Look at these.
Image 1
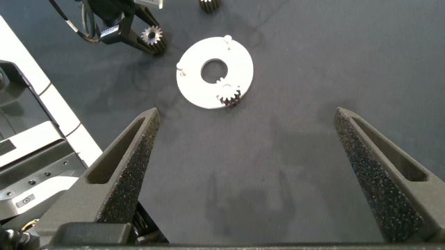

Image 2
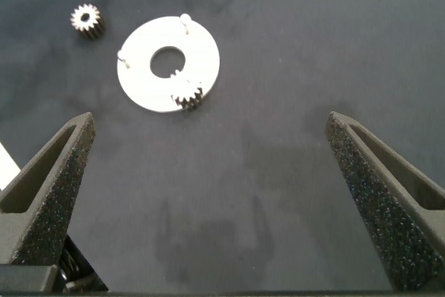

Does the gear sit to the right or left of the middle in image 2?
left
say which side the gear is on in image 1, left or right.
left
